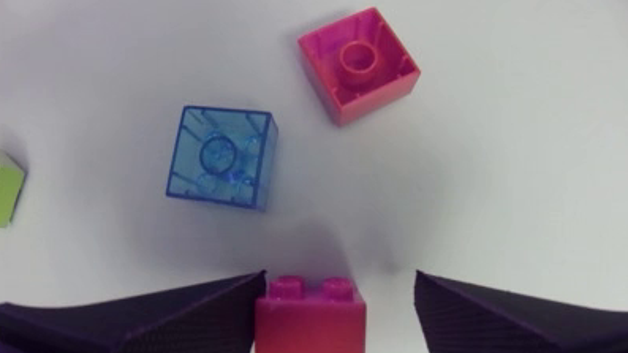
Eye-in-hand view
Of the spot at pixel (325, 92) and the spot at pixel (196, 350), nearest the camera position is the spot at pixel (196, 350).
The camera sees the spot at pixel (215, 285) at a depth of 92 mm.
Of the two, the spot at pixel (505, 15) and the spot at pixel (370, 29), the farther is the spot at pixel (505, 15).
The spot at pixel (304, 113) lies at roughly 138 mm from the camera.
Seen from the camera, the spot at pixel (421, 116) lies at a depth of 136 mm.
